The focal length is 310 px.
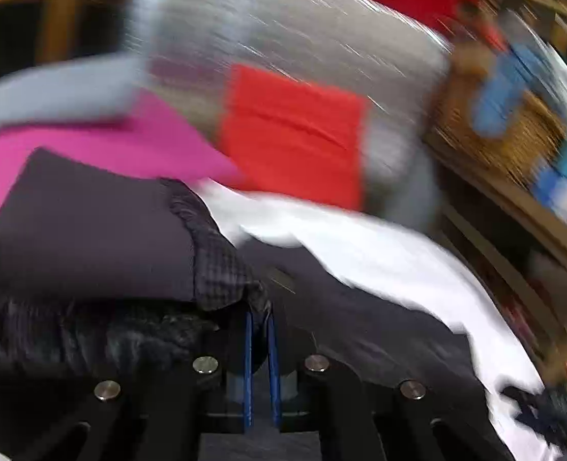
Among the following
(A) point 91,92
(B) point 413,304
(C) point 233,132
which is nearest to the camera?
(A) point 91,92

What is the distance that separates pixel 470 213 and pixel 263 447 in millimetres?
1099

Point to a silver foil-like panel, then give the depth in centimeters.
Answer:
[264, 21], 74.7 centimeters

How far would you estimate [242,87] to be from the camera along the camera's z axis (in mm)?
792

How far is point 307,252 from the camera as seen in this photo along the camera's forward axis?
0.484 m

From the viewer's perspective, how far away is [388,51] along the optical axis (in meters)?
0.808

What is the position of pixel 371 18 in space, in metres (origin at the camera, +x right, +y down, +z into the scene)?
(0.280, -0.628, 0.751)

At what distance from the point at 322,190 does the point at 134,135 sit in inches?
19.45

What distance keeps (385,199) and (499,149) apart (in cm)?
48.7

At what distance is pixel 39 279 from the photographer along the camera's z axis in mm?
92

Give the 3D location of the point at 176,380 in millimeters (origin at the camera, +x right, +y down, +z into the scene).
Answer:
(-24, 34, 62)

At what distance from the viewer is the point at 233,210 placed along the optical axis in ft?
1.852

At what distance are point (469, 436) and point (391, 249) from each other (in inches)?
24.94

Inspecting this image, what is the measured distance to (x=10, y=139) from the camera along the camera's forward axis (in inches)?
10.51

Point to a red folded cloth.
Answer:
(295, 132)

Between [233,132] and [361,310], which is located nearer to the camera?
[361,310]

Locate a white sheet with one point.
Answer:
(395, 249)

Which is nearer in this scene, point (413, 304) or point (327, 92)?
point (413, 304)

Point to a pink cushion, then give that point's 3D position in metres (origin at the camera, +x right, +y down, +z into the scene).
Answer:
(91,142), at (-0.235, -0.109, 0.321)

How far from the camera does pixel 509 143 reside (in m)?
0.586

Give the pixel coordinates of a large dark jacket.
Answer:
(91,239)

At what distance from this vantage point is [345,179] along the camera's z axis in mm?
802
